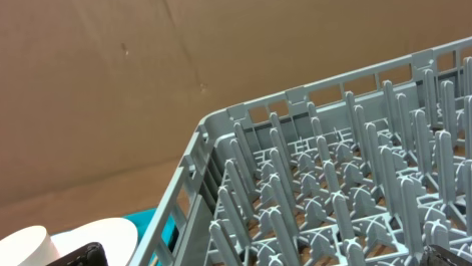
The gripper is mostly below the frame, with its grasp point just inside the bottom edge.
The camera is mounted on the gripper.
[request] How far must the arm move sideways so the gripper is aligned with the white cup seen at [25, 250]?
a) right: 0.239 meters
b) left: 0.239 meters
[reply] b)
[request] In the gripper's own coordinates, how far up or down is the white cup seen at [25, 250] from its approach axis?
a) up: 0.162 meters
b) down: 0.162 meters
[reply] b)
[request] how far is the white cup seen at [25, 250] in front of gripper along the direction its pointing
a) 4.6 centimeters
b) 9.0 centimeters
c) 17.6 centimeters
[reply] c)
